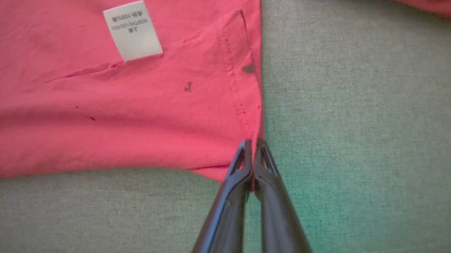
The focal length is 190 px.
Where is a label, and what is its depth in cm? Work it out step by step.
Pixel: (127, 17)
Edges: (113, 39), (152, 24)
Apparent span = √((152 - 113)² + (39 - 24)²) = 42 px
Physical span ≈ 2.8 cm
Depth = focal length · physical span / apparent span = 190 · 2.8 / 42 = 12.7 cm
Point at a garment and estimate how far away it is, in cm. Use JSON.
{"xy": [99, 112], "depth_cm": 12.8}
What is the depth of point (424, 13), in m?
0.132
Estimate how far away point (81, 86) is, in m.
0.134
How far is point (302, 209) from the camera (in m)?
0.118
